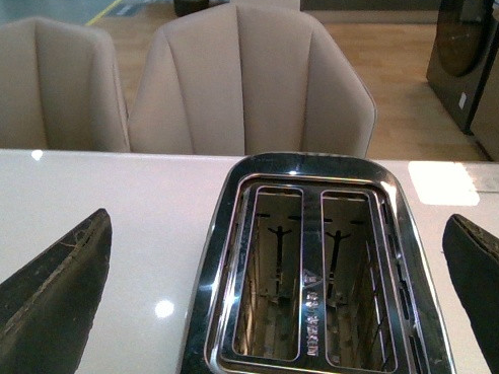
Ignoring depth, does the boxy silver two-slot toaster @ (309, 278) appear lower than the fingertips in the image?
yes
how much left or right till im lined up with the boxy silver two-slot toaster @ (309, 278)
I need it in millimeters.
right: 36 mm
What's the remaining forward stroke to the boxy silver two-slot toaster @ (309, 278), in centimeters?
10.8 cm
